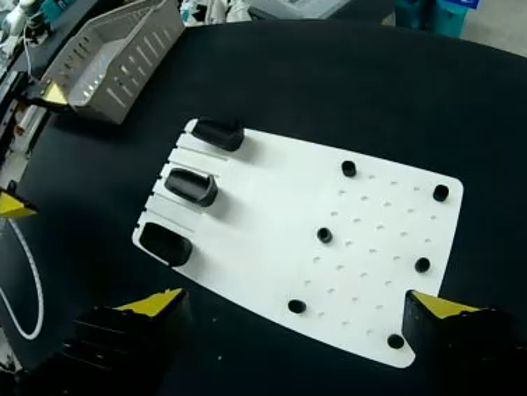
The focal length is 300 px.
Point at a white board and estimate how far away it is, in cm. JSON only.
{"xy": [257, 255], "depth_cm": 24.4}
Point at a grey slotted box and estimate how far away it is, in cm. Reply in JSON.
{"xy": [99, 90], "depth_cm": 32.8}
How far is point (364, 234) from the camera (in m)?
0.23
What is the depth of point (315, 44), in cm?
34.1
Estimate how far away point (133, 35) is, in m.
0.34
